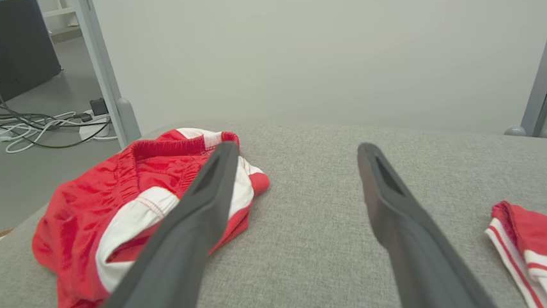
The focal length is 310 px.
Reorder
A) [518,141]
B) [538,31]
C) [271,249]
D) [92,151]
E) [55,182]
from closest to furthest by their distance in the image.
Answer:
[271,249], [518,141], [538,31], [55,182], [92,151]

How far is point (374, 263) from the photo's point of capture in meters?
0.21

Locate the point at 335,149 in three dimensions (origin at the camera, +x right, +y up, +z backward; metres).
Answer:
(0.071, 0.005, -0.350)

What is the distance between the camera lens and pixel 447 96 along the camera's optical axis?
599mm

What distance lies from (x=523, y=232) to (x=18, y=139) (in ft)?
5.19

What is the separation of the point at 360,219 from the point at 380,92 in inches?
18.26

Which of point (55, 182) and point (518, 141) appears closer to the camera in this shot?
point (518, 141)

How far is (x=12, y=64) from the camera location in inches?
63.57

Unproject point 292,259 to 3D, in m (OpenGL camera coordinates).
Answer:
(0.014, -0.074, -0.226)

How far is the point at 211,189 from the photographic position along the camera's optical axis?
0.09m

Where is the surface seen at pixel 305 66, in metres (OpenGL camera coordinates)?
(0.071, 0.192, -0.668)

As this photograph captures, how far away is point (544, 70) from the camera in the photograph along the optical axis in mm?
517

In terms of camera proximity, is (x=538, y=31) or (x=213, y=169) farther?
(x=538, y=31)

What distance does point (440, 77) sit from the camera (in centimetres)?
58.4

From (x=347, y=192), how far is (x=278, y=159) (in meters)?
0.09

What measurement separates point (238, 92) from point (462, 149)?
0.54 m

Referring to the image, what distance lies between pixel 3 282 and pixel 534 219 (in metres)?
0.40

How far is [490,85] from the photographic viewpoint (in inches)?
22.07

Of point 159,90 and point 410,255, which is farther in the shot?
point 159,90

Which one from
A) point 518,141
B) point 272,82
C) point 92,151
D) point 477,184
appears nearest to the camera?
point 477,184

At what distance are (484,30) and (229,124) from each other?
487 millimetres

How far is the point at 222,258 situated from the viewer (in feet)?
0.77

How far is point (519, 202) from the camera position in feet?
0.79
